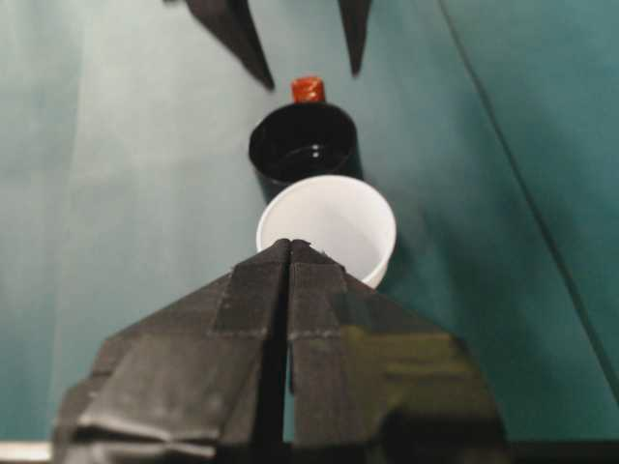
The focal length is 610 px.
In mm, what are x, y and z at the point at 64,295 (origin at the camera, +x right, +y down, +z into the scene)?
(-186, 25, 434)

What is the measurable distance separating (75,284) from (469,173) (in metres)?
0.296

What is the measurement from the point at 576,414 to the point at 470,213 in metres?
0.150

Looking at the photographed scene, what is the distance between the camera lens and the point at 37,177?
51.1 centimetres

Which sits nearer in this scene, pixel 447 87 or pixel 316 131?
pixel 316 131

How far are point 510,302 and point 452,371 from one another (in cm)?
32.8

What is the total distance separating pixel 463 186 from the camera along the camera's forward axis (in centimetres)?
42.9

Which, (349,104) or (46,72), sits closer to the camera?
(349,104)

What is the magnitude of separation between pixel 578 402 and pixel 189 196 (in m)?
0.308

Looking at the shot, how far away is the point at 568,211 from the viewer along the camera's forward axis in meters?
0.404

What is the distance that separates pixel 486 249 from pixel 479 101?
142 mm

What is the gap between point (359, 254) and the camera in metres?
0.390

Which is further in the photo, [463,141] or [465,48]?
[465,48]

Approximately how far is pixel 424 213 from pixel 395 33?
8.14 inches

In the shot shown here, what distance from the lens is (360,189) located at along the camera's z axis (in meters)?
0.353

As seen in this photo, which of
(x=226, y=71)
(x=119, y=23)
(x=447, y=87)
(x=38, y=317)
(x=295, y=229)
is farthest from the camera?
(x=119, y=23)

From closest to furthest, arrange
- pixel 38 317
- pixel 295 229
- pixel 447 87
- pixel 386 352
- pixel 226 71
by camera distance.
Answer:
pixel 386 352 < pixel 295 229 < pixel 38 317 < pixel 447 87 < pixel 226 71

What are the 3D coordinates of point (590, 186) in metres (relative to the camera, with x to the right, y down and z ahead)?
(0.184, -0.051, 0.412)

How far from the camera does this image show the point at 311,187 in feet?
1.197

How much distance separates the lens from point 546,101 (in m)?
0.463

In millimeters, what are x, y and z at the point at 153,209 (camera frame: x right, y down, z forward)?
(-130, -40, 467)

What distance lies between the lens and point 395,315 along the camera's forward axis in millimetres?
76

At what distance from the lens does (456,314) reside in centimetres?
37.5
